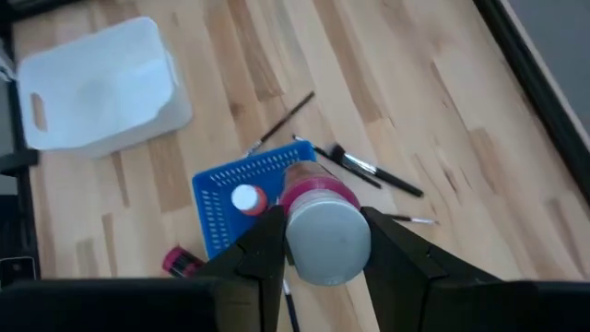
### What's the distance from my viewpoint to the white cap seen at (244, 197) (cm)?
Estimated at 31.3 cm.

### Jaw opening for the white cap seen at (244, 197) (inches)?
Maybe 1.1 in.

